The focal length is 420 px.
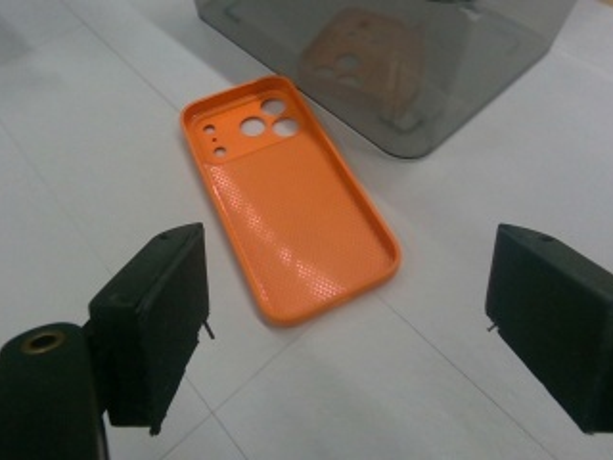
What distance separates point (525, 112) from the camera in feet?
0.865

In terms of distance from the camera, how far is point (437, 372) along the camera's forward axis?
18.7 cm

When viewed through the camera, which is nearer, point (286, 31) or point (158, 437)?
point (158, 437)

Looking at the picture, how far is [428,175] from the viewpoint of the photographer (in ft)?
0.793

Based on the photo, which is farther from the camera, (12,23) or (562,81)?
(12,23)

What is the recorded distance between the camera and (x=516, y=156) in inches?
9.71

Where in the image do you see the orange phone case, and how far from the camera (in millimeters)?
(286, 196), 237 millimeters

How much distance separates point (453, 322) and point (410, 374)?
33mm

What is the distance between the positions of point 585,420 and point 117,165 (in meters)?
0.259

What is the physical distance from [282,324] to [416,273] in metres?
0.072

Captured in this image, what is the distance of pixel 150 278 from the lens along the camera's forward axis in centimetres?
7.3

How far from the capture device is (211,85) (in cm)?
28.9

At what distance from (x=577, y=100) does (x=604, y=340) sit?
0.849 ft

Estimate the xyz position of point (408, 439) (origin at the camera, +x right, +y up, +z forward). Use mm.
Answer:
(43, -88, 173)

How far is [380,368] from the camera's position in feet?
0.619

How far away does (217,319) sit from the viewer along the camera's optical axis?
0.204 metres

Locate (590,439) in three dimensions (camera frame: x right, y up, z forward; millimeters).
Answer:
(119, -88, 172)

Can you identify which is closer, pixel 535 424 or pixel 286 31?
pixel 535 424
